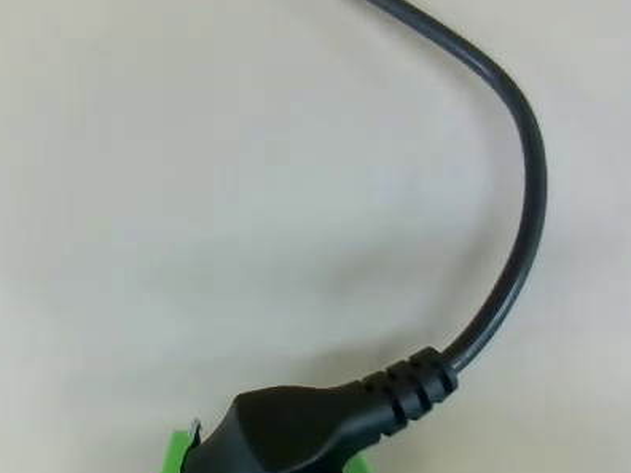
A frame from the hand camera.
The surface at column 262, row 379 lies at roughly 19.0 cm from the camera.
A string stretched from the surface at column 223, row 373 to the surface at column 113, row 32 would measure 13.2 cm.
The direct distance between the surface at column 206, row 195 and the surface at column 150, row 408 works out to 8.0 cm.
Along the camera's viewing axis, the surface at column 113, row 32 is 19.9 cm out.
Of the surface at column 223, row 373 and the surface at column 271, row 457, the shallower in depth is the surface at column 271, row 457.
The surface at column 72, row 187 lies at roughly 20.1 cm from the camera.
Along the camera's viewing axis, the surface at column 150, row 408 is 19.6 cm out.
